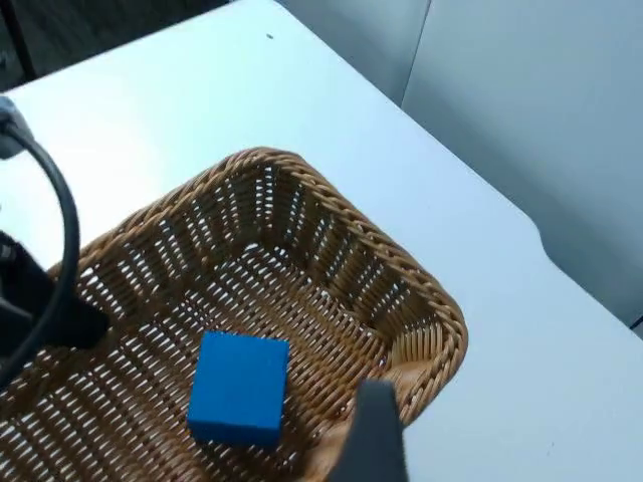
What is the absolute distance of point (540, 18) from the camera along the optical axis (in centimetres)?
62.0

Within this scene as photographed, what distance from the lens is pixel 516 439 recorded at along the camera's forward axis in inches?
21.26

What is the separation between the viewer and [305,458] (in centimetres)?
45.4

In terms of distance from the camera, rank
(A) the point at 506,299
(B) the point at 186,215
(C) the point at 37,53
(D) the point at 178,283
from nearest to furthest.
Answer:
(B) the point at 186,215
(D) the point at 178,283
(A) the point at 506,299
(C) the point at 37,53

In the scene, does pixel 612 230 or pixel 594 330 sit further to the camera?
pixel 612 230

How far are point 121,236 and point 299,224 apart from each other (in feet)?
0.500

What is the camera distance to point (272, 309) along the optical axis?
52.6cm

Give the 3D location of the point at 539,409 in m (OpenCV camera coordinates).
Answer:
(0.198, 0.137, 0.559)

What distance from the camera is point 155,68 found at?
73.9cm

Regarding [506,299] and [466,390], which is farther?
[506,299]

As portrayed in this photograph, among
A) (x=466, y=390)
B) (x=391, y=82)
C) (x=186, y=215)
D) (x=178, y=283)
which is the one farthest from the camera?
(x=391, y=82)

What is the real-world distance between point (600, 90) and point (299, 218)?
1.101ft

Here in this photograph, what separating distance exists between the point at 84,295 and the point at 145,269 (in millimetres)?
52

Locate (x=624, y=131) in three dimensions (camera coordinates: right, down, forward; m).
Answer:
(0.299, -0.126, 0.609)

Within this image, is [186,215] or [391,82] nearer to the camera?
[186,215]

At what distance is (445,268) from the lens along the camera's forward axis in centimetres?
63.3

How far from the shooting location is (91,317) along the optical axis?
34.9 centimetres

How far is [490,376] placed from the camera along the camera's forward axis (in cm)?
57.1

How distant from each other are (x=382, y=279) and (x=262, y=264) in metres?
0.127

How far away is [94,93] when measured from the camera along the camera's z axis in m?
0.703

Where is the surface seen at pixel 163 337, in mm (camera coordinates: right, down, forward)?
(-128, 65, 501)

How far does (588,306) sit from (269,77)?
45.1 centimetres

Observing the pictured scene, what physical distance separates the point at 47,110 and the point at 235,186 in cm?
32.1
